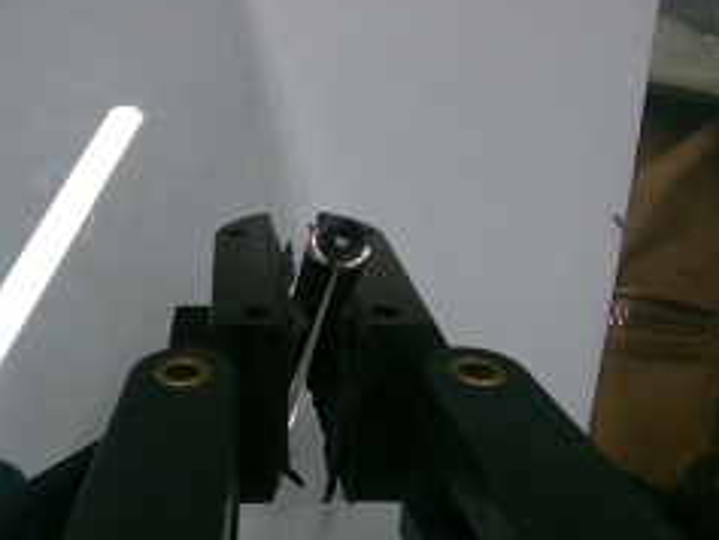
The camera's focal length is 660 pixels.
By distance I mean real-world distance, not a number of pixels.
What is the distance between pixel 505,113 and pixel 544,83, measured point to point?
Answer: about 1.9 centimetres
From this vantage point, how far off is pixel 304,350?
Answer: about 9.5 centimetres
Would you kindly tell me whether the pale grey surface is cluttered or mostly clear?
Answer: Mostly clear
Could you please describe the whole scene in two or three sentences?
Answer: A black two-fingered gripper with brass-coloured rings at its joints reaches over a smooth, pale grey surface, with a dark, shiny-ended cylindrical object between its fingertips. A bright streak of reflected light runs across the left side of the surface. On the right, past the edge of the pale surface, there is a brown material with a zipper.
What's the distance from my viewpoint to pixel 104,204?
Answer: about 14.2 centimetres
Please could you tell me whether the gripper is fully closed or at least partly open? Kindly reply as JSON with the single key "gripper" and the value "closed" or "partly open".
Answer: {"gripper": "partly open"}
